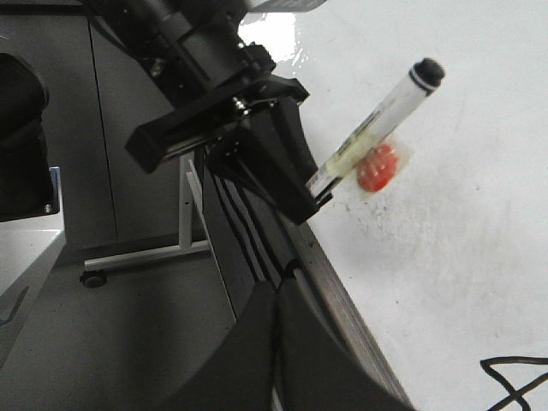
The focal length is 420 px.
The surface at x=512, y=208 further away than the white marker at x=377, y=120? Yes.
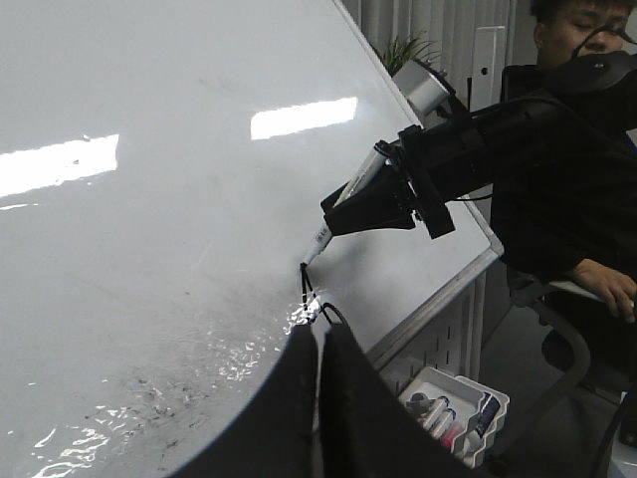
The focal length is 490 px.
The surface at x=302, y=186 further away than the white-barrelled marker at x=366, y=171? Yes.
